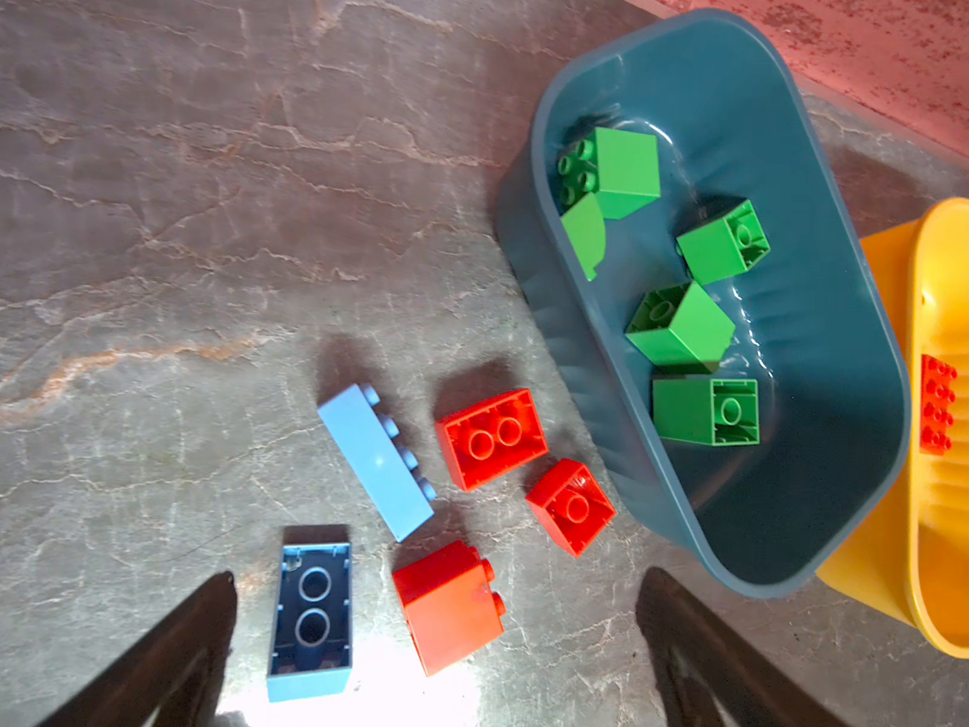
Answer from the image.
Question: Which one, the orange-yellow plastic tub at pixel [896, 577] or the green lego at pixel [726, 246], is closer to the gripper's fingertips?
Answer: green lego

Question: Which horizontal direction does the orange-yellow plastic tub at pixel [896, 577] take toward the red oblong plastic brick at pixel [492, 437] in this image, right or left?
Answer: left

Question: Considering only vertical motion in the image, which direction moves the gripper away from the dark teal oblong plastic tub at pixel [693, 82]?
Answer: down

Question: Locate the dark teal oblong plastic tub at pixel [693, 82] first; is the orange-yellow plastic tub at pixel [896, 577] on its left or right side in the image?
Answer: right

